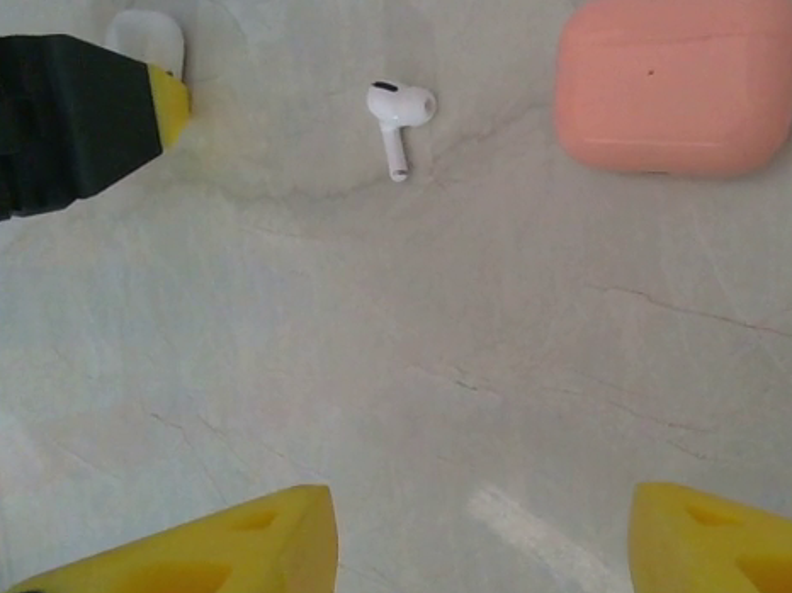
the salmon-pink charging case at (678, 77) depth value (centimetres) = 15.5
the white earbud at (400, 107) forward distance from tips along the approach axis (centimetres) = 15.0
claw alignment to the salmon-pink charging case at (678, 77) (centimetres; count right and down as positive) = (4.7, -4.4)
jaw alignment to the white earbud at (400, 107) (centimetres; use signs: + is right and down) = (-2.5, -2.3)
